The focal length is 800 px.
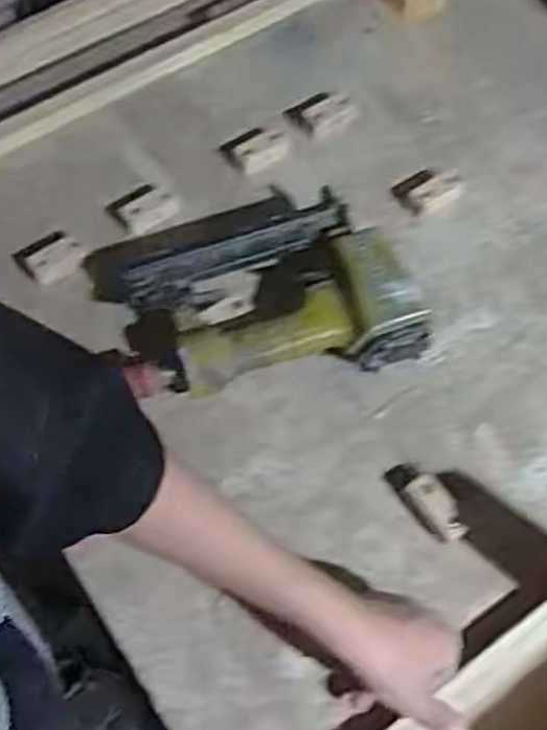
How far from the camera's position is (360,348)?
2.052ft

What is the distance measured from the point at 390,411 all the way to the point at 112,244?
11.42 inches

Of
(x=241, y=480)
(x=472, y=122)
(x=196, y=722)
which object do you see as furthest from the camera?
(x=472, y=122)

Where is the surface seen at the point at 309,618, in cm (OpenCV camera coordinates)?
(2.0, 14.5, 45.9)

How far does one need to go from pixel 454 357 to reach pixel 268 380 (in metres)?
0.155

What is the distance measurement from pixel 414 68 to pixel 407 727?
61.3 cm

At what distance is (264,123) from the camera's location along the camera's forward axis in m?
0.761

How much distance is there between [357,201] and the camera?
2.449 ft

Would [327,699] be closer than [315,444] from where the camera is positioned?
Yes

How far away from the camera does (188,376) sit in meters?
0.611

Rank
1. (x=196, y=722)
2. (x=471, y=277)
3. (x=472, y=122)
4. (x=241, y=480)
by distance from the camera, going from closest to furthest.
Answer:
(x=196, y=722) → (x=241, y=480) → (x=471, y=277) → (x=472, y=122)

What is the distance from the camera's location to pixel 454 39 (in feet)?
2.775

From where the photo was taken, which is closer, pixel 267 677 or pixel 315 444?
pixel 267 677

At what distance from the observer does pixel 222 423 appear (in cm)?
63.3

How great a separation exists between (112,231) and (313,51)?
0.294m

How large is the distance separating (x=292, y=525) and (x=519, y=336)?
25.3cm

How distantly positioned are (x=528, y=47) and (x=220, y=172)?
0.372 metres

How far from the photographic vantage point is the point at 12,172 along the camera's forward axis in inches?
29.78

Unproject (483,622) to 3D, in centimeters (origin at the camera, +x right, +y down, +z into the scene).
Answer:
(14.8, 18.1, 56.6)

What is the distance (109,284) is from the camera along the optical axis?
2.326ft

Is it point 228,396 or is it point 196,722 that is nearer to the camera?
point 196,722

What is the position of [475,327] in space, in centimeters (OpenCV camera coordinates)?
(17.0, -3.2, 68.0)

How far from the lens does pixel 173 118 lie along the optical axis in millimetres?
775
